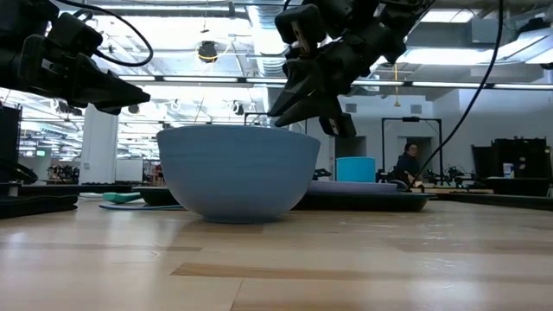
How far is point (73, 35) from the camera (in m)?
0.365
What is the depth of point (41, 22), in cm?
38.8
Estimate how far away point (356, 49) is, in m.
0.360
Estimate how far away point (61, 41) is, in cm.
36.4
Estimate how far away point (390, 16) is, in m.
0.388
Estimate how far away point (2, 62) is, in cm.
35.5
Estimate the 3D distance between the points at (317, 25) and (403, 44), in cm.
15.3
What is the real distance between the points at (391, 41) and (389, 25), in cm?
3.0
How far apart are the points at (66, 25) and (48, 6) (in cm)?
6.9
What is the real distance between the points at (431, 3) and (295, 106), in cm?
22.6
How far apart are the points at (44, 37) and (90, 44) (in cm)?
10.6
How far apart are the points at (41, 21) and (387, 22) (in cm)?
48.1
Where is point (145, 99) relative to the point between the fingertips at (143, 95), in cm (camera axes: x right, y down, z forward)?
-0.3, 0.4, 1.2
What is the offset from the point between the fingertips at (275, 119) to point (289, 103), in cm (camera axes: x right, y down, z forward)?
1.8, -1.8, -1.1
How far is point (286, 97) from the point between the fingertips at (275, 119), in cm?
3.0
